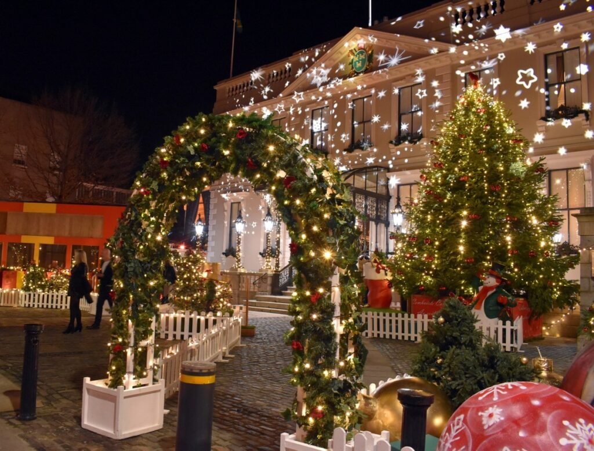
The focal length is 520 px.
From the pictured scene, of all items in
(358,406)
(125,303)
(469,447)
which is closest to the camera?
(469,447)

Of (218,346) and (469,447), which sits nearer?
(469,447)

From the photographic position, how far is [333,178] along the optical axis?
4.71 metres

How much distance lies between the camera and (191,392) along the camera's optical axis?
4590mm

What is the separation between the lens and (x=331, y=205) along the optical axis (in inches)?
180

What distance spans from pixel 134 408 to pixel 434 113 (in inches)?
681

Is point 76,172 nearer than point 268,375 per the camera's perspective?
No

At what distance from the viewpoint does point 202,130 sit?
558cm

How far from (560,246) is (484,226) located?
347cm

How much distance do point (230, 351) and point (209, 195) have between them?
19.5m

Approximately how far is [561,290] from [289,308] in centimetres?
1140

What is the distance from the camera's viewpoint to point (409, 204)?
16.6m

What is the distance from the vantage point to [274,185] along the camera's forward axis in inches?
192

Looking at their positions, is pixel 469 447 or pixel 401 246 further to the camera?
pixel 401 246

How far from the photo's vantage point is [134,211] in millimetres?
5977

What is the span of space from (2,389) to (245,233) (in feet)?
64.5

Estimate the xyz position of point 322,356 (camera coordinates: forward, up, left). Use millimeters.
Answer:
(4477, -1129, -223)

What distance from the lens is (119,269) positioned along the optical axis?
5910 millimetres

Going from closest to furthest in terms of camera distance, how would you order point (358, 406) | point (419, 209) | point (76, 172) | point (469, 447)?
point (469, 447)
point (358, 406)
point (419, 209)
point (76, 172)

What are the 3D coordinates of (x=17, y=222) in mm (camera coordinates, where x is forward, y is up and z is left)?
(21797, 110, 11767)

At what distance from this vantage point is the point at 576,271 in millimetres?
16031

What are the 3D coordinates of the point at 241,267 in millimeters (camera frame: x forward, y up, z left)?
(24438, -1982, 2611)

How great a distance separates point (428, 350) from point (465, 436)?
9.54 feet
